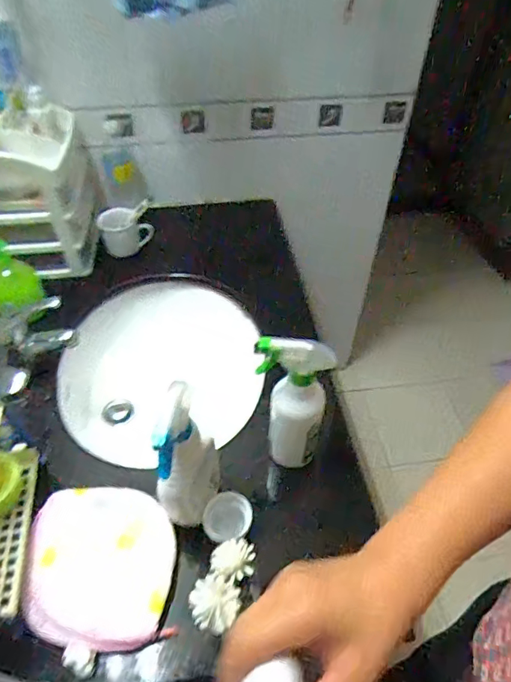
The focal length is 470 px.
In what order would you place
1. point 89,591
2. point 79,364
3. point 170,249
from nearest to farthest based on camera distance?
point 89,591
point 79,364
point 170,249

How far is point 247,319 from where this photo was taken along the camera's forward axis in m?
0.94

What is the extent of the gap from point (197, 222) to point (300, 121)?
32.1 cm

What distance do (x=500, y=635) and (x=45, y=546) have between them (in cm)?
50.3

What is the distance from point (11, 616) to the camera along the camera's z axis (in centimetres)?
50.8

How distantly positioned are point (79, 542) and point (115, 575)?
0.208 ft

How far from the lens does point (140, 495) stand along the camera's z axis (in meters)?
0.62

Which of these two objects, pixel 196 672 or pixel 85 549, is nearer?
pixel 196 672

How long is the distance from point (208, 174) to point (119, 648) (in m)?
0.97

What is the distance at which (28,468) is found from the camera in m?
0.64

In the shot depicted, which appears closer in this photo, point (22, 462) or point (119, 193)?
point (22, 462)

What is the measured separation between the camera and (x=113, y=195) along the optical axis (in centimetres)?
108.1

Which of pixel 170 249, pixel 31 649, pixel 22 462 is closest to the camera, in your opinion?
pixel 31 649

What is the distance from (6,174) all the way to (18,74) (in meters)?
0.20

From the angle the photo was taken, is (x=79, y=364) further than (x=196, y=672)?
Yes

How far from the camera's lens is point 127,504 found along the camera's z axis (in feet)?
2.01

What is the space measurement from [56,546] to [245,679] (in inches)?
15.21

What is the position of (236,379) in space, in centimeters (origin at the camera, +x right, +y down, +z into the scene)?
(-3.8, 7.6, 93.1)

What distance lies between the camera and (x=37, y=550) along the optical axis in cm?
57.5

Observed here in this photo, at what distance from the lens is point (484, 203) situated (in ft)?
4.92

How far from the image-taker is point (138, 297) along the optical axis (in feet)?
3.17

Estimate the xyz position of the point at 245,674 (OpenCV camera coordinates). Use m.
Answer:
(-0.006, 0.195, 0.273)

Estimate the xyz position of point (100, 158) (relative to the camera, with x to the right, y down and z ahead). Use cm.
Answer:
(-34.2, -40.3, 103.1)
